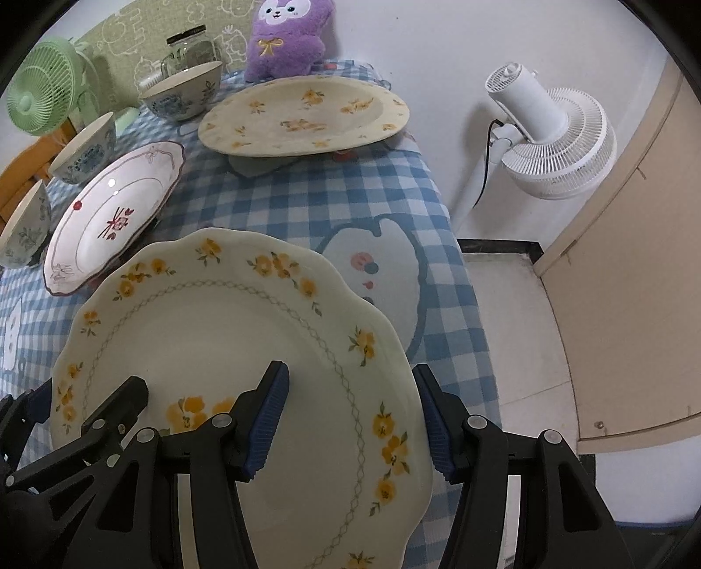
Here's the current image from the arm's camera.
If I'm looking through this camera, how far away is the point at x=267, y=419?
(A) 6 cm
(B) 9 cm
Answer: B
What is the depth value of the point at x=309, y=257?
(A) 18 cm
(B) 8 cm
(C) 12 cm
Answer: C
For this image, is the camera closer to the point at x=511, y=289 or not, when compared with the point at x=432, y=152?
(A) Yes
(B) No
Answer: B
How far does the camera sit from the point at x=175, y=198?
(A) 9 cm
(B) 19 cm
Answer: B
Tell me how far into the scene the point at x=456, y=372 sits, measured from the camera.
(A) 26 cm
(B) 19 cm
(C) 13 cm
(D) 10 cm
Answer: C
How far does the point at x=367, y=108 lie from the point of view of this shot?
(A) 35 cm
(B) 23 cm
(C) 52 cm
(D) 15 cm
Answer: B
What's the spatial distance between the point at x=309, y=257 and the point at x=267, y=419?
(A) 7 cm
(B) 12 cm
Answer: A
